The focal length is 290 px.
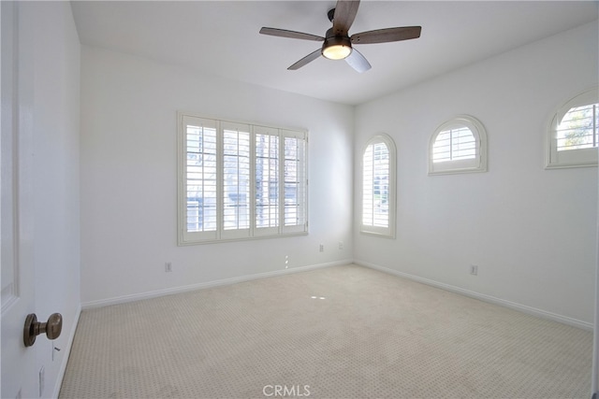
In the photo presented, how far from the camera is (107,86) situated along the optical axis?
319 cm

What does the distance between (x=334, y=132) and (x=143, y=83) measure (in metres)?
2.94

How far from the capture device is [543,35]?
2895 millimetres

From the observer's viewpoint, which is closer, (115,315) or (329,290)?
(115,315)

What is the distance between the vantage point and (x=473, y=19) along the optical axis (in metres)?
2.61

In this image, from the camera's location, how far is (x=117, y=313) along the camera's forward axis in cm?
301

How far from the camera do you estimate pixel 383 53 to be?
3.24 m

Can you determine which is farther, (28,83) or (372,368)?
(372,368)

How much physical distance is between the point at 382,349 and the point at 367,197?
294cm

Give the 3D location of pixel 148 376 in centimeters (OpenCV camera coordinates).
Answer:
(-105, 123, 199)

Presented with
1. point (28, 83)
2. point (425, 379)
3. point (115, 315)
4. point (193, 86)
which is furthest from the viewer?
point (193, 86)

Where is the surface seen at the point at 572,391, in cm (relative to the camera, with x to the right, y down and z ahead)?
(178, 126, 187)

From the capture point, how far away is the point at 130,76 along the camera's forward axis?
3314 mm

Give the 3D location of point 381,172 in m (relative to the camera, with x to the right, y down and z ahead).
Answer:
(1.35, -0.45, 4.71)

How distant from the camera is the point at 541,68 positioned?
2.97 metres

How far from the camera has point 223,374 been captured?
2.03m

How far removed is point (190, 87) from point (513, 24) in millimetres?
3571

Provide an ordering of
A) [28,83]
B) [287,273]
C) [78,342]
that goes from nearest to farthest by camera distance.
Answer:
[28,83], [78,342], [287,273]

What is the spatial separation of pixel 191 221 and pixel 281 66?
7.48ft

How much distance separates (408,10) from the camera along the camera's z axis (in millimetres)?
2498

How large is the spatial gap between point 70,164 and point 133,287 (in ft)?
5.18

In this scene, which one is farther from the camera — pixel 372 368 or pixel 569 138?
pixel 569 138

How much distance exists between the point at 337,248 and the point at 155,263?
9.49 feet
